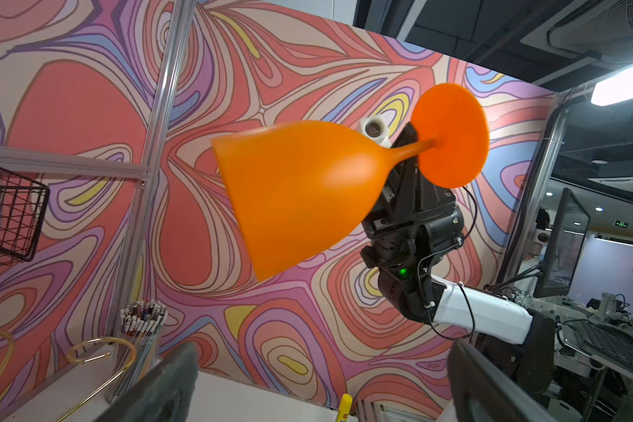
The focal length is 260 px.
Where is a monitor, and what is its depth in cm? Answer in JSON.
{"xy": [560, 238], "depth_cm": 56.9}
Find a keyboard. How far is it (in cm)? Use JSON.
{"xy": [616, 349], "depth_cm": 55.6}
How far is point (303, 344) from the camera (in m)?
0.745
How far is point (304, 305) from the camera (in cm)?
73.6
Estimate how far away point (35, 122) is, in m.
0.440
